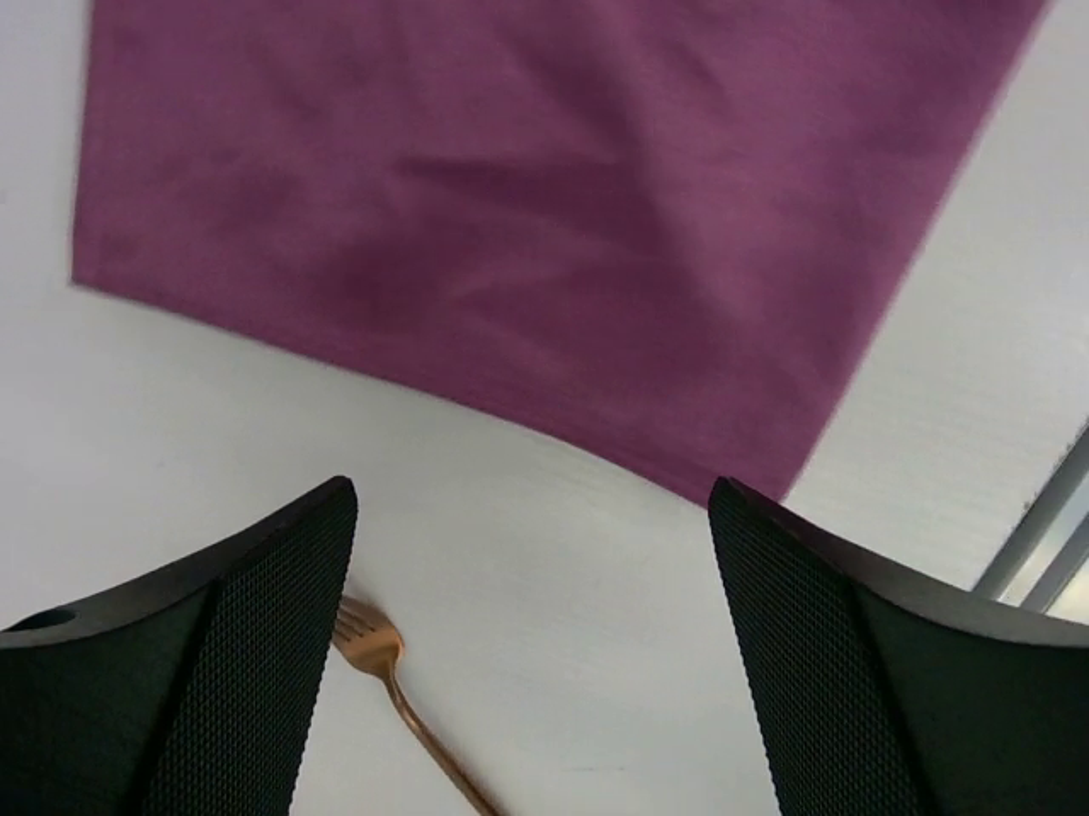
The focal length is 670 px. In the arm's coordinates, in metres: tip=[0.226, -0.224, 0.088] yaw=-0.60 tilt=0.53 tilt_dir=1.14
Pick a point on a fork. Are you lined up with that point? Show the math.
Fork: at (371, 643)
Going straight down, the gripper lands at: (555, 386)
Error right in the picture ~ -0.072 m
Error up in the picture ~ -0.110 m
Picture right, in the arm's axes = (cos(yaw), sin(yaw)) = (cos(-0.60), sin(-0.60)) = (0.825, -0.565)
Picture up, in the arm's axes = (-sin(yaw), cos(yaw)) = (0.565, 0.825)
Move = error right * picture right + error up * picture up = -0.072 * (0.825, -0.565) + (-0.110) * (0.565, 0.825) = (-0.122, -0.050) m
New position = tip + move = (0.226, -0.224) + (-0.122, -0.050) = (0.104, -0.274) m
Distance to move = sqrt((-0.122)**2 + (-0.050)**2) = 0.132 m
Lined up (within 0.02 m)? 0.132 >= 0.02, so no
